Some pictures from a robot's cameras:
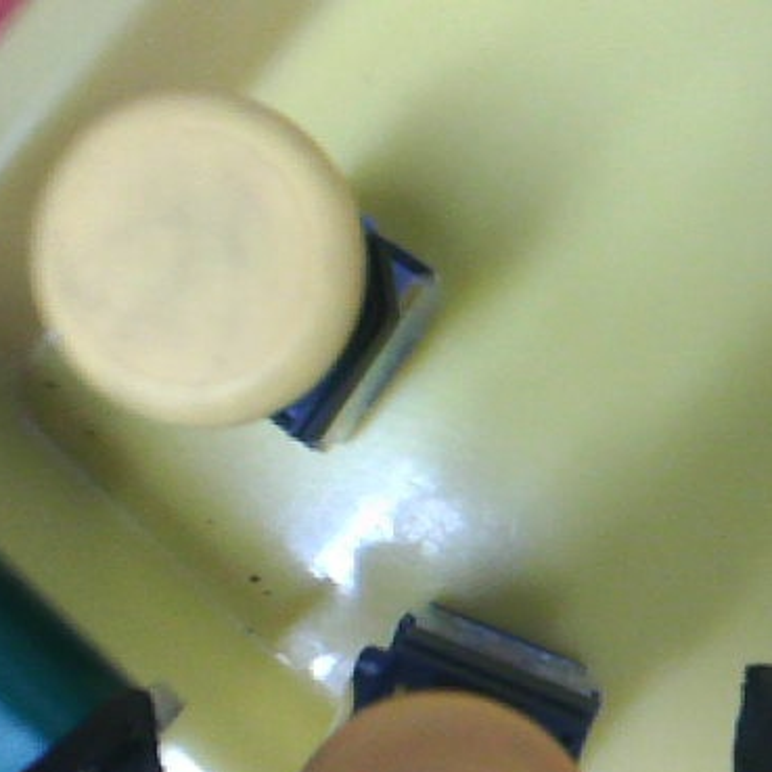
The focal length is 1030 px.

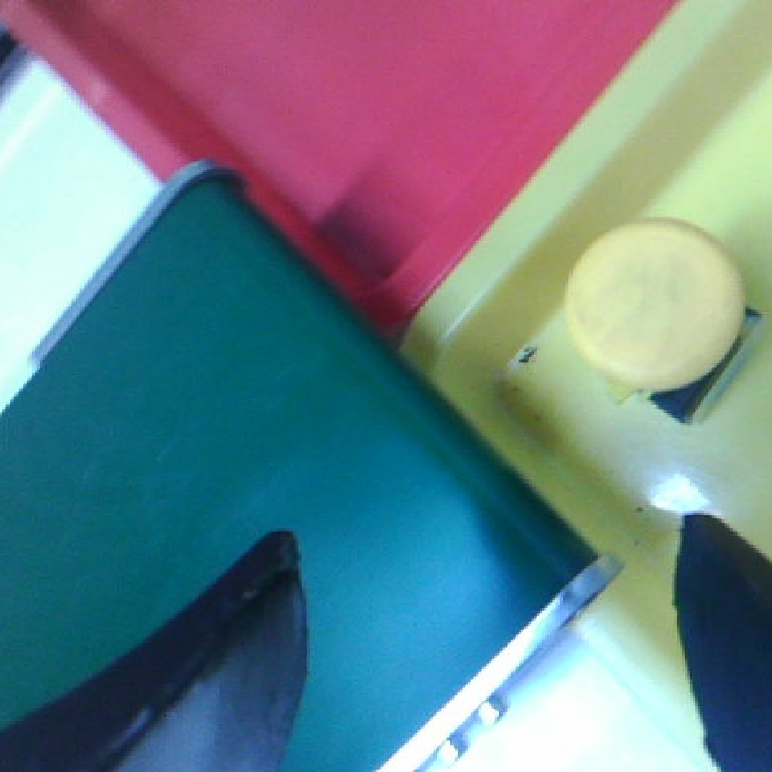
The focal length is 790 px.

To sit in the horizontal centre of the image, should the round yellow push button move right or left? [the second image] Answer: left
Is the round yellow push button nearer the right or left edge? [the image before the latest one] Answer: left
